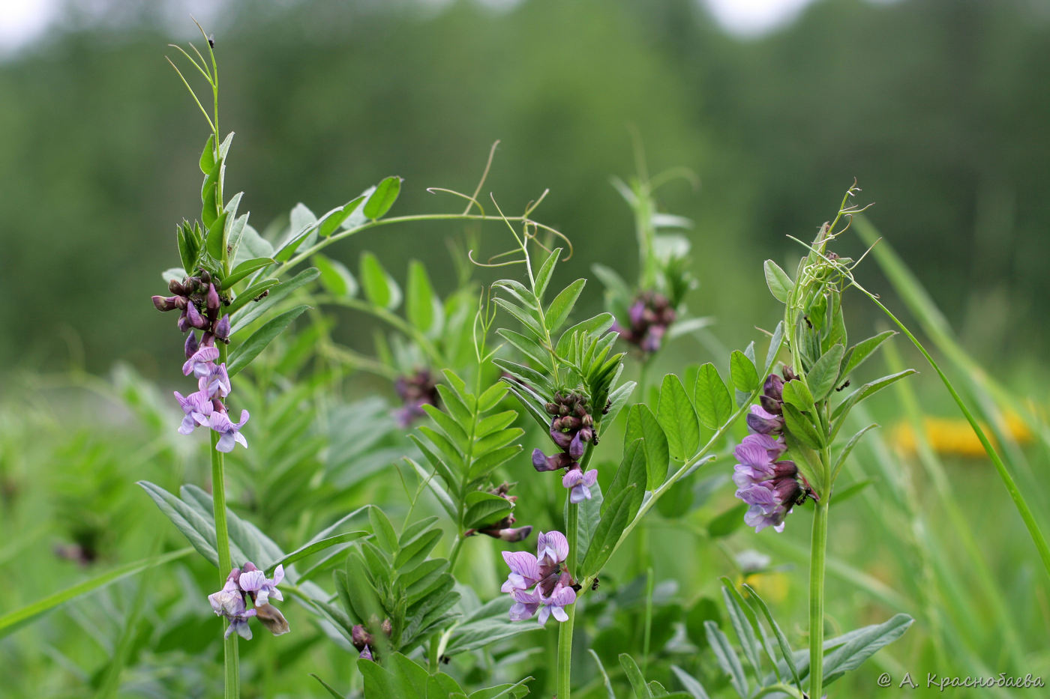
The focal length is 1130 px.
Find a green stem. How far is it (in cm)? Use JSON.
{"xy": [223, 553], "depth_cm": 28.0}
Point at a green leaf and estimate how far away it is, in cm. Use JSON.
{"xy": [776, 632], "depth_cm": 28.7}
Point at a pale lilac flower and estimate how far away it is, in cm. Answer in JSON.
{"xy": [232, 607], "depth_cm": 27.0}
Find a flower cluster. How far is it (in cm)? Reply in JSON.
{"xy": [204, 357], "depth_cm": 27.1}
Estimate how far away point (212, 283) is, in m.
0.28
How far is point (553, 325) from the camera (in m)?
0.29
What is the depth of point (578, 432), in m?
0.27
